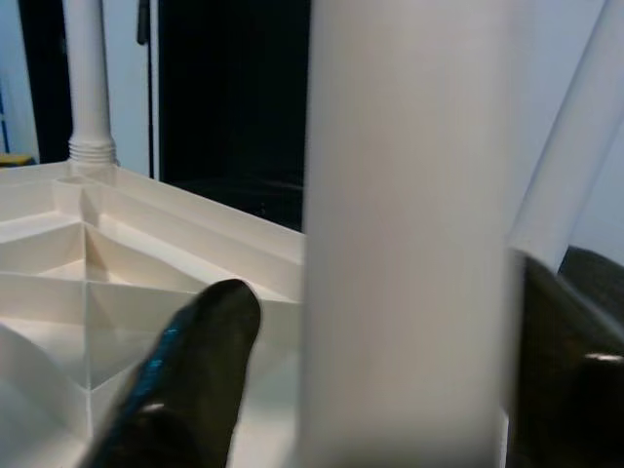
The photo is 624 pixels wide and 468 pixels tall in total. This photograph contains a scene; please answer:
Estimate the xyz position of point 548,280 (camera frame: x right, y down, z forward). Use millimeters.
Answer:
(40, 8, 67)

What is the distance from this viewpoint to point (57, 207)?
37.2 cm

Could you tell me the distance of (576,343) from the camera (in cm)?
6.1

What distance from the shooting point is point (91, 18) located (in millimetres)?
412

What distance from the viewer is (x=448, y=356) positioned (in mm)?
63

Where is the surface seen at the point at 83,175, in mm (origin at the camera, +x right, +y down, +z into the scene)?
(-246, -60, 419)

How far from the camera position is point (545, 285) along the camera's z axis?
66 millimetres

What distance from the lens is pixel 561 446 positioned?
63 millimetres

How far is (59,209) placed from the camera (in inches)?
14.60

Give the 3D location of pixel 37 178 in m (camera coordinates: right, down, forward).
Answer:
(-0.274, -0.052, 0.388)

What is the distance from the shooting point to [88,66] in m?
0.421

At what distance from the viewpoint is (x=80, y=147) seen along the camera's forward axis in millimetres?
423
